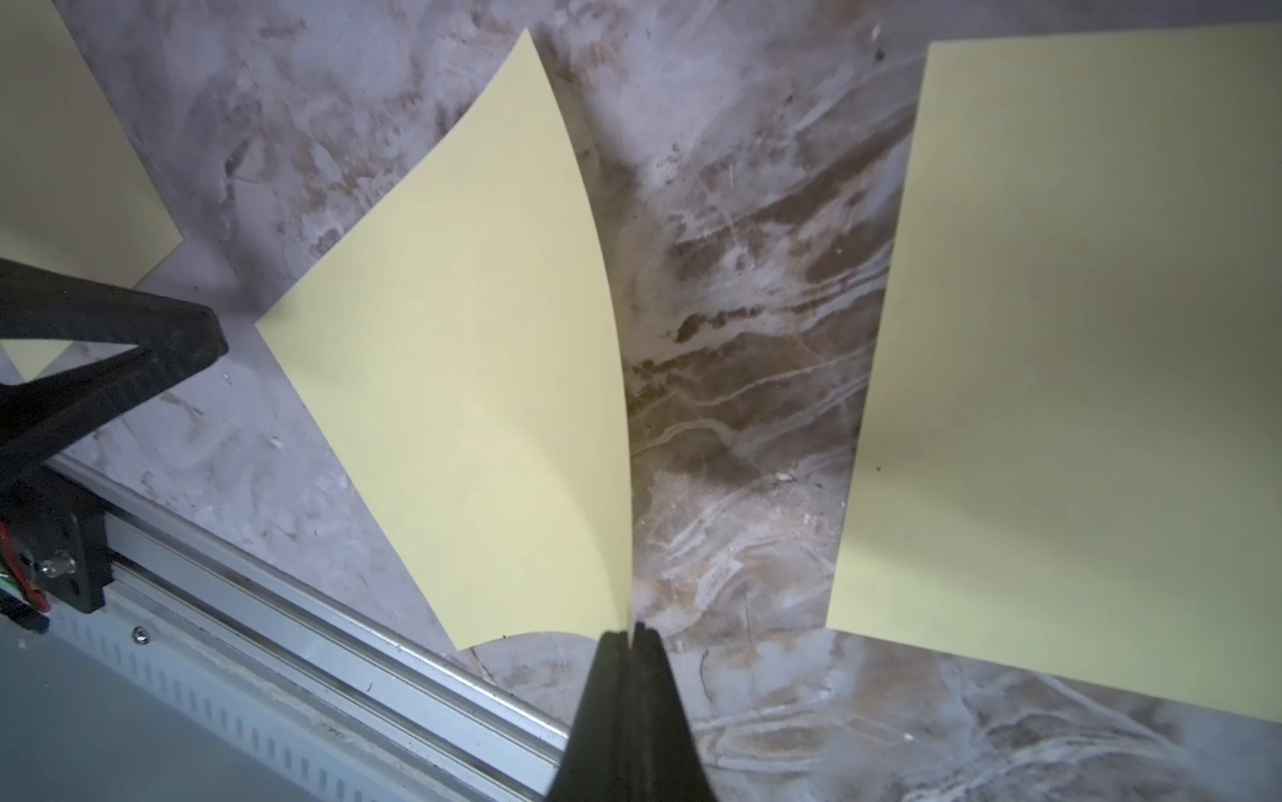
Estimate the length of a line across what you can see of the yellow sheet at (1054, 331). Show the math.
Physical size ≈ 14.9 cm
Edges: (1054, 37), (1054, 673)
Size in pixels = 673 − 37 = 636 px
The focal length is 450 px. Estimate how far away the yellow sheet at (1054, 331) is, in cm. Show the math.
Distance = focal length × physical size ÷ size in pixels = 450 × 14.9 ÷ 636 = 10.5 cm
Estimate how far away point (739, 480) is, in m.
0.136
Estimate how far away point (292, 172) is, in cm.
15.0
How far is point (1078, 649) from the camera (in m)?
0.123
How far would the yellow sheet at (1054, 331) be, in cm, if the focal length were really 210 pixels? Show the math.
Distance = focal length × physical size ÷ size in pixels = 210 × 14.9 ÷ 636 = 4.9 cm
